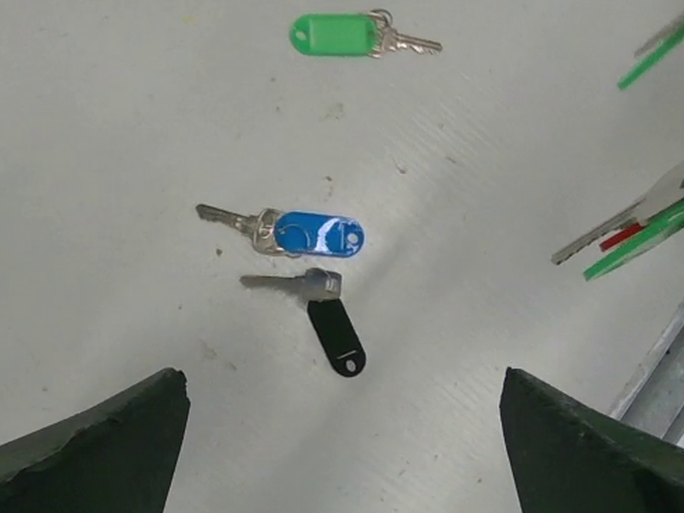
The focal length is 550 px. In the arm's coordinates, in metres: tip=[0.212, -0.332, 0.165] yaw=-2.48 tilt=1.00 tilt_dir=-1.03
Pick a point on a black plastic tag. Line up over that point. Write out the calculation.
Black plastic tag: at (346, 355)
Going straight down, the gripper lands at: (299, 375)
Gap right in the image ≈ 0.025 m
Gap up in the image ≈ 0.011 m
Image right, in the arm's axes = (cos(yaw), sin(yaw)) = (cos(-2.48), sin(-2.48)) = (-0.789, -0.614)
Image up, in the arm's axes = (-sin(yaw), cos(yaw)) = (0.614, -0.789)
Move = gap right * image right + gap up * image up = 0.025 * (-0.789, -0.614) + 0.011 * (0.614, -0.789) = (-0.013, -0.024) m
Goal = tip + move = (0.212, -0.332) + (-0.013, -0.024) = (0.199, -0.356) m
Distance to move = sqrt((-0.013)^2 + (-0.024)^2) = 0.027 m
Lined up before the move (within 0.02 m)? 0.027 >= 0.02, so no
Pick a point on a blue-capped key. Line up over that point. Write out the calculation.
Blue-capped key: at (293, 233)
Going straight down, the gripper lands at: (299, 375)
Gap right in the image ≈ -0.005 m
Gap up in the image ≈ 0.075 m
Image right, in the arm's axes = (cos(yaw), sin(yaw)) = (cos(-2.48), sin(-2.48)) = (-0.789, -0.614)
Image up, in the arm's axes = (-sin(yaw), cos(yaw)) = (0.614, -0.789)
Move = gap right * image right + gap up * image up = -0.005 * (-0.789, -0.614) + 0.075 * (0.614, -0.789) = (0.050, -0.056) m
Goal = tip + move = (0.212, -0.332) + (0.050, -0.056) = (0.262, -0.388) m
Distance to move = sqrt(0.050^2 + (-0.056)^2) = 0.075 m
Lined up before the move (within 0.02 m)? 0.075 >= 0.02, so no
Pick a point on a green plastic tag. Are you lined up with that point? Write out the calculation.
Green plastic tag: at (318, 34)
Going straight down, the gripper lands at: (299, 375)
Gap right in the image ≈ 0.007 m
Gap up in the image ≈ 0.190 m
Image right, in the arm's axes = (cos(yaw), sin(yaw)) = (cos(-2.48), sin(-2.48)) = (-0.789, -0.614)
Image up, in the arm's axes = (-sin(yaw), cos(yaw)) = (0.614, -0.789)
Move = gap right * image right + gap up * image up = 0.007 * (-0.789, -0.614) + 0.190 * (0.614, -0.789) = (0.111, -0.154) m
Goal = tip + move = (0.212, -0.332) + (0.111, -0.154) = (0.323, -0.486) m
Distance to move = sqrt(0.111^2 + (-0.154)^2) = 0.190 m
Lined up (within 0.02 m)? 0.190 >= 0.02, so no
